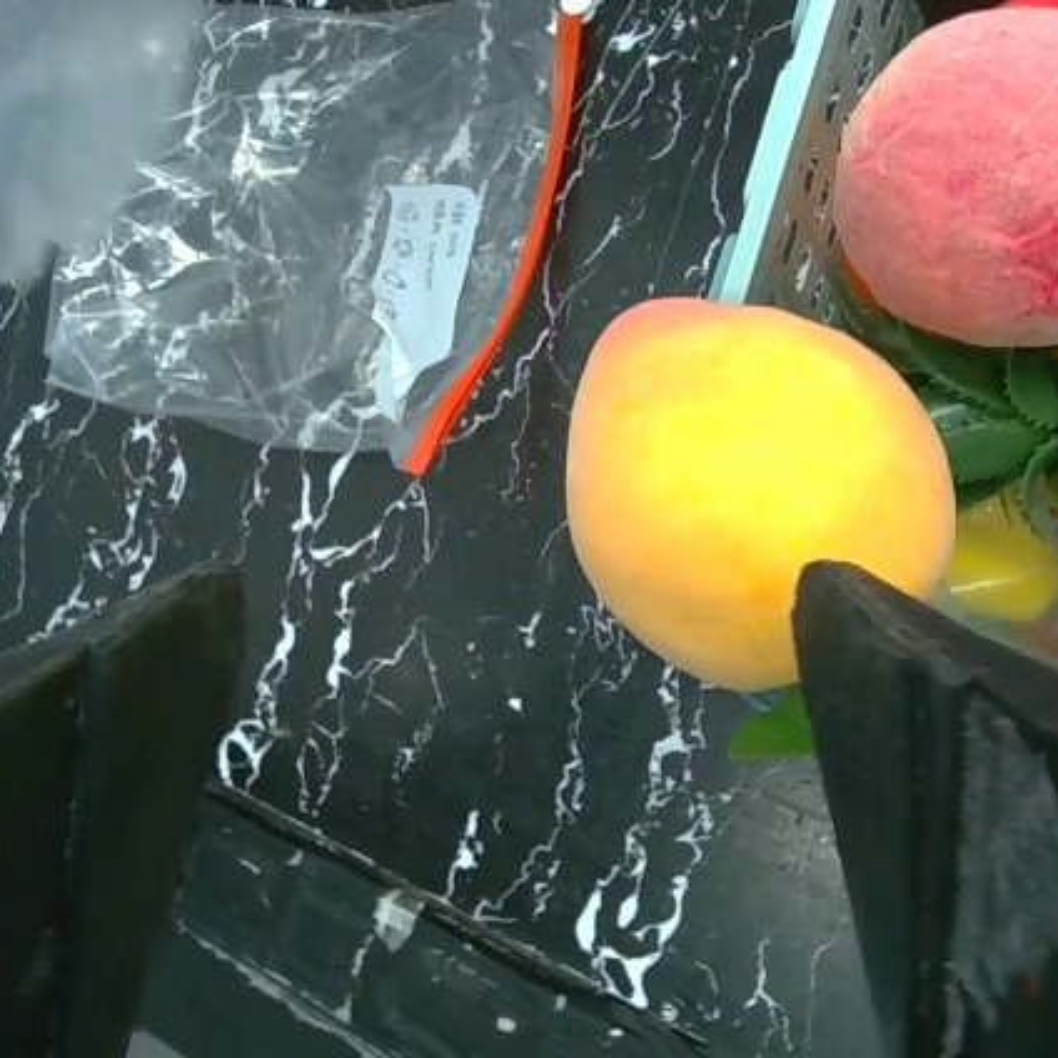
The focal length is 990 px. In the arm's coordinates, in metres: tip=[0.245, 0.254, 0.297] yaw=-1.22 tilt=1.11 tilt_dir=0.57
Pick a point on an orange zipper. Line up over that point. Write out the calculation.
Orange zipper: at (527, 255)
Spot straight below the gripper: (630, 595)
Gap right in the image ≈ -0.119 m
Gap up in the image ≈ 0.171 m
Image right, in the arm's axes = (cos(yaw), sin(yaw)) = (cos(-1.22), sin(-1.22)) = (0.344, -0.939)
Image up, in the arm's axes = (-sin(yaw), cos(yaw)) = (0.939, 0.344)
Move = gap right × image right + gap up × image up = -0.119 × (0.344, -0.939) + 0.171 × (0.939, 0.344) = (0.120, 0.171) m
Target = tip + move = (0.245, 0.254) + (0.120, 0.171) = (0.365, 0.425) m
Distance to move = √(0.120² + 0.171²) = 0.209 m
Lined up to begin with (within 0.02 m)? 0.209 ≥ 0.02, so no
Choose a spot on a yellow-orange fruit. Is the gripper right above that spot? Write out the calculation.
Yellow-orange fruit: at (759, 487)
Spot straight below the gripper: (630, 595)
Gap right in the image ≈ 0.029 m
Gap up in the image ≈ 0.019 m
Image right, in the arm's axes = (cos(yaw), sin(yaw)) = (cos(-1.22), sin(-1.22)) = (0.344, -0.939)
Image up, in the arm's axes = (-sin(yaw), cos(yaw)) = (0.939, 0.344)
Move = gap right × image right + gap up × image up = 0.029 × (0.344, -0.939) + 0.019 × (0.939, 0.344) = (0.028, -0.021) m
Target = tip + move = (0.245, 0.254) + (0.028, -0.021) = (0.273, 0.233) m
Distance to move = √(0.028² + (-0.021)²) = 0.035 m
Lined up (within 0.02 m)? 0.035 ≥ 0.02, so no
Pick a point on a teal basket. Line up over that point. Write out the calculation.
Teal basket: at (809, 111)
Spot straight below the gripper: (630, 595)
Gap right in the image ≈ 0.032 m
Gap up in the image ≈ 0.134 m
Image right, in the arm's axes = (cos(yaw), sin(yaw)) = (cos(-1.22), sin(-1.22)) = (0.344, -0.939)
Image up, in the arm's axes = (-sin(yaw), cos(yaw)) = (0.939, 0.344)
Move = gap right × image right + gap up × image up = 0.032 × (0.344, -0.939) + 0.134 × (0.939, 0.344) = (0.137, 0.016) m
Target = tip + move = (0.245, 0.254) + (0.137, 0.016) = (0.382, 0.270) m
Distance to move = √(0.137² + 0.016²) = 0.138 m
Lined up to begin with (within 0.02 m)? 0.138 ≥ 0.02, so no
